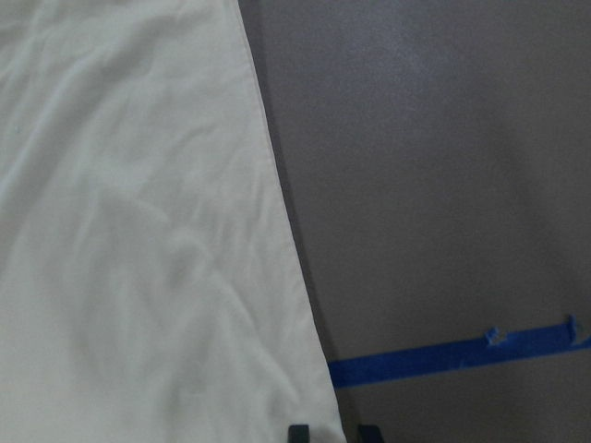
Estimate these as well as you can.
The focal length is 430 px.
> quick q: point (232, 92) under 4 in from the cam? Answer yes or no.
No.
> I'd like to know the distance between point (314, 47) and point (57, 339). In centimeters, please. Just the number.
17
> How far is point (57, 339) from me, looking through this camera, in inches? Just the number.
7
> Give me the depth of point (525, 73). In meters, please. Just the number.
0.18
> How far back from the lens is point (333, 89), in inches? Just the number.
8
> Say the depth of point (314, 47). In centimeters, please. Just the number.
20
